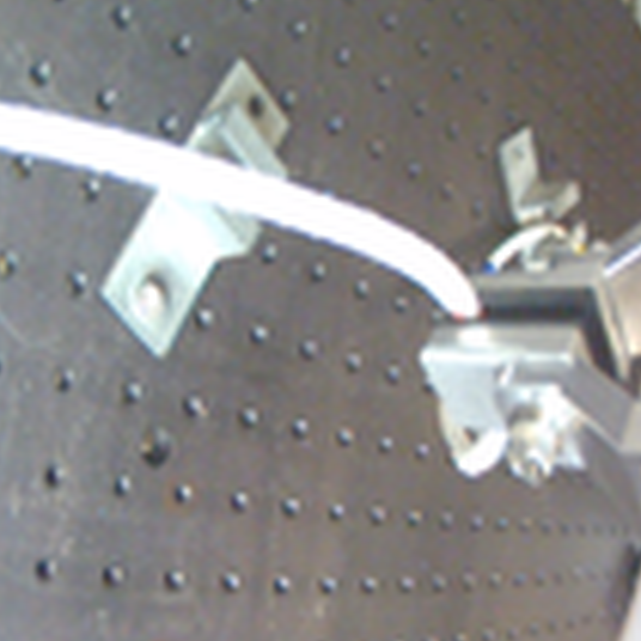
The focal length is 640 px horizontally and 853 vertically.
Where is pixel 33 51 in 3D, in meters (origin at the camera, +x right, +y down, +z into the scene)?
(-0.097, -0.069, 0.196)

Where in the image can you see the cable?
(247,186)

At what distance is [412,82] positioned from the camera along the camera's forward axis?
0.305 metres

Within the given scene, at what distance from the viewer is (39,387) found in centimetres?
19.9

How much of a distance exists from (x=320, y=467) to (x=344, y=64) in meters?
0.134

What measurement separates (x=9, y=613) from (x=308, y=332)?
143mm

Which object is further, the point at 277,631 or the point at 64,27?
the point at 277,631

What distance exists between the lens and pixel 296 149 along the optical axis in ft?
0.861

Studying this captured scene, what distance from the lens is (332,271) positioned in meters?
0.275

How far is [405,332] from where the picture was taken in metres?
0.301

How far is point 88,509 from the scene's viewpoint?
20.8 centimetres

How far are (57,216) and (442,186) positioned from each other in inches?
7.48

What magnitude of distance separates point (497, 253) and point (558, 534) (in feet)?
0.501

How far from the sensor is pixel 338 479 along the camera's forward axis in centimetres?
27.6

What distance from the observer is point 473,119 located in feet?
1.094

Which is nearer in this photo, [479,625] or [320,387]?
[320,387]

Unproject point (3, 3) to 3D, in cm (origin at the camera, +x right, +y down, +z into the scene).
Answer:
(-10.6, -8.1, 18.9)
